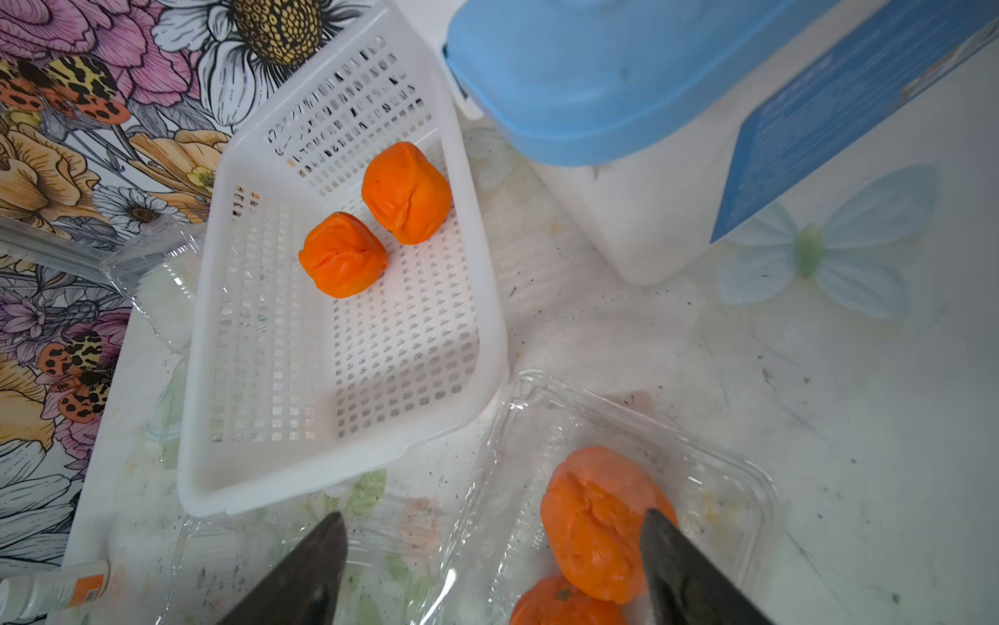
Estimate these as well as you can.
If the lumpy orange @ (601,493) and the lid @ (588,76) swapped places, would the lumpy orange @ (601,493) look smaller to the camera afterward?
A. no
B. yes
Answer: A
With equal real widths, which would appear wider in the image: the lumpy orange @ (601,493) or the lid @ (588,76)?
A. the lid
B. the lumpy orange
Answer: A
If the camera pans left, does the white basket @ (324,383) leave the frame earlier or later than whatever is at the centre right now?
A. later
B. earlier
Answer: A
